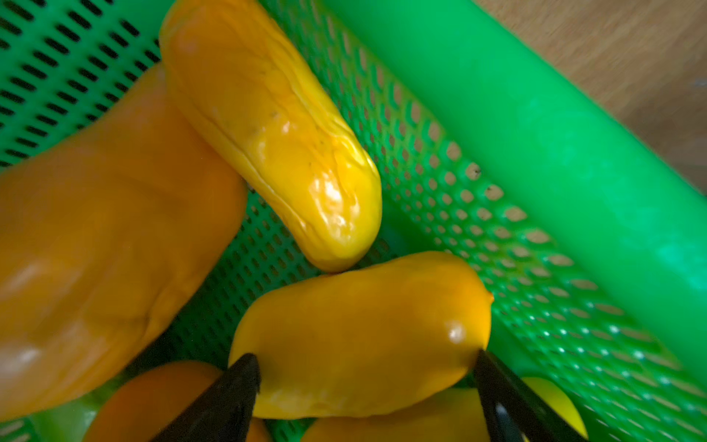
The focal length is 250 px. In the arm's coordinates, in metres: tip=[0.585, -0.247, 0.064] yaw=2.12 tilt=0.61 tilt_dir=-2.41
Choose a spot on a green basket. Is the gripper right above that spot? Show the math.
Green basket: pixel (521, 183)
Where the gripper would land: (362, 363)
Offset right in the picture ~ 0.042 m
Offset up in the picture ~ 0.053 m
Picture right, in the arm's axes = (cos(yaw), sin(yaw)) = (cos(2.12), sin(2.12)) = (-0.522, 0.853)
Picture up, in the arm's axes = (-sin(yaw), cos(yaw)) = (-0.853, -0.522)
Move = offset right * picture right + offset up * picture up = 0.042 * (-0.522, 0.853) + 0.053 * (-0.853, -0.522) = (-0.067, 0.008) m
Goal = tip + move = (0.585, -0.247) + (-0.067, 0.008) = (0.518, -0.239) m
Distance to move = sqrt((-0.067)**2 + 0.008**2) = 0.067 m
Lined up (within 0.02 m)? 0.067 >= 0.02, so no
